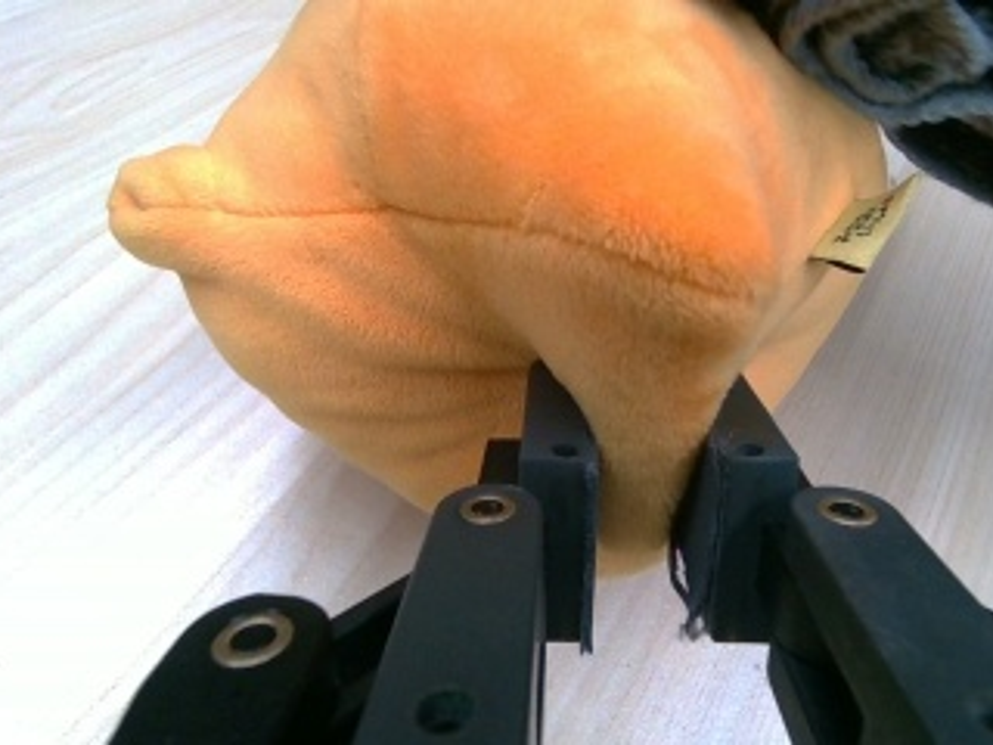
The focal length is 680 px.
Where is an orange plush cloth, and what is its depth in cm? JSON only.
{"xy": [504, 184], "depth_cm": 7.8}
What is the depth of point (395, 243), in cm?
9.0
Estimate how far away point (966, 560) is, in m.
0.176
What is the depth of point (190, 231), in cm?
9.2
